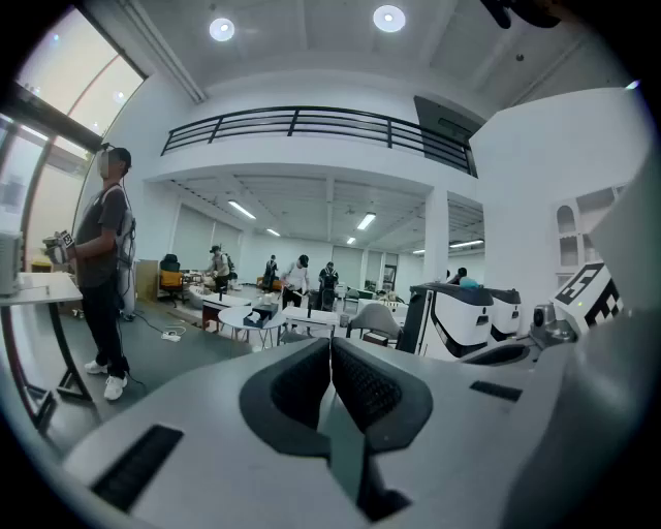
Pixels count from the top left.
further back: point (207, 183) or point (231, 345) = point (207, 183)
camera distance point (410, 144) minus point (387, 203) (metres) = -1.1
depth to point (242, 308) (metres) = 1.2
